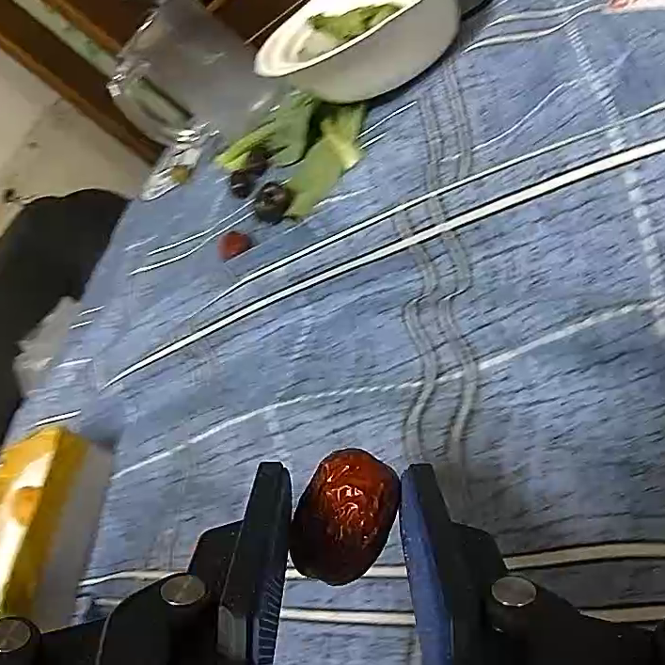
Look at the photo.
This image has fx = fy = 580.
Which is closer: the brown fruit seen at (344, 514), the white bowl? The brown fruit
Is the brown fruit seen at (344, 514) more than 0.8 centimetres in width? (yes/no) Yes
